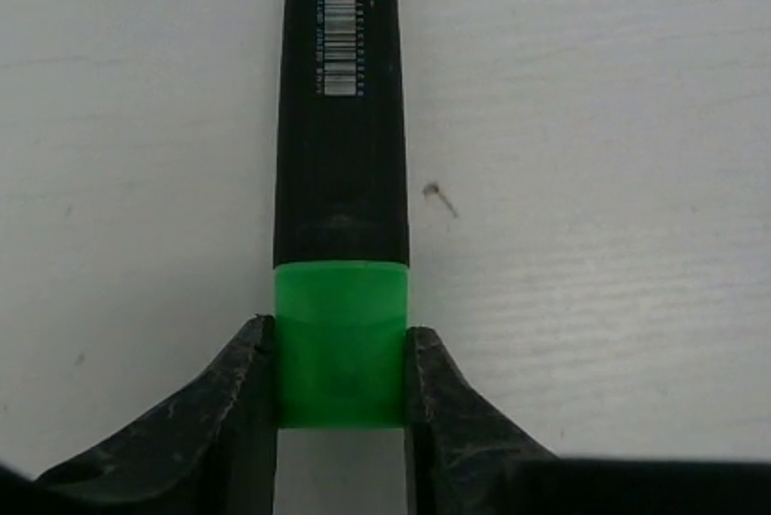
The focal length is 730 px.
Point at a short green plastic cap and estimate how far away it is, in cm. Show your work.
Pixel: (340, 309)
Edge pixels: (341, 261), (341, 425)
Span in the image = 425 - 261 = 164 px
Physical span ≈ 3.1 cm
Depth = focal length × physical span / span in the image = 730 × 3.1 / 164 = 13.8 cm
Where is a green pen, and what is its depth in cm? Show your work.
Pixel: (340, 237)
Edge pixels: (277, 181), (404, 181)
Span in the image = 404 - 277 = 127 px
Physical span ≈ 2.6 cm
Depth = focal length × physical span / span in the image = 730 × 2.6 / 127 = 14.9 cm
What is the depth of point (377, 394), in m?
0.14
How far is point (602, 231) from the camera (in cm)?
16.4
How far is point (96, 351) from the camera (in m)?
0.16
